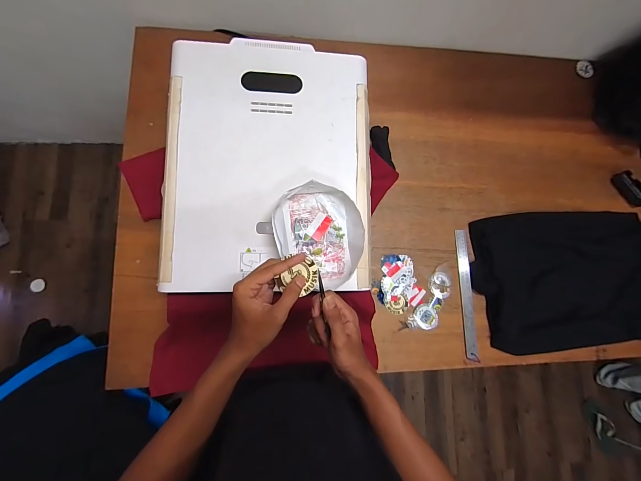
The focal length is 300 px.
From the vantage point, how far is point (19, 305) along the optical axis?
1.321 meters

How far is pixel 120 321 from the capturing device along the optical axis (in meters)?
0.659

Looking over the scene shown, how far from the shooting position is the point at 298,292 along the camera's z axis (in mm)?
391

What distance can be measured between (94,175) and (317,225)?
1495 millimetres

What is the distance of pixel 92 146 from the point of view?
1.489m

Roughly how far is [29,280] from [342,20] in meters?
1.725

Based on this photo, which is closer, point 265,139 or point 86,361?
point 265,139

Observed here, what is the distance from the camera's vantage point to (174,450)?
34.1cm

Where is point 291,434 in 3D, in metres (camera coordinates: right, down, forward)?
(-0.040, 0.268, 0.408)

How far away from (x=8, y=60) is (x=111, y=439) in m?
1.686

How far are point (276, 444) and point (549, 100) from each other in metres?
1.113

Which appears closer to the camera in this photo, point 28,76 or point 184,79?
point 184,79

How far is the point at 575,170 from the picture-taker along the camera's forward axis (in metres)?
0.861

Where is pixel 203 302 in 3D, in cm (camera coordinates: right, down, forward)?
(-25.1, 13.3, 63.4)

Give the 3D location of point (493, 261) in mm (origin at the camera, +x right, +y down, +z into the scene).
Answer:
(448, 55, 764)

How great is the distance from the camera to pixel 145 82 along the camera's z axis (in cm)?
76.5

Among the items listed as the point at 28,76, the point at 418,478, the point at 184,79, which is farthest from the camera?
the point at 28,76

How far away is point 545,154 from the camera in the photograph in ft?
2.788

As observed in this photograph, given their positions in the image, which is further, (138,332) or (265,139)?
(138,332)

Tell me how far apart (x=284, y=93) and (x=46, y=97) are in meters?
1.594

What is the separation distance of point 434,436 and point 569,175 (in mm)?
1334

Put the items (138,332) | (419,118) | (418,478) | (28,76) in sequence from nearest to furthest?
1. (418,478)
2. (138,332)
3. (419,118)
4. (28,76)

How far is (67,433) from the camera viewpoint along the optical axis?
0.676 meters
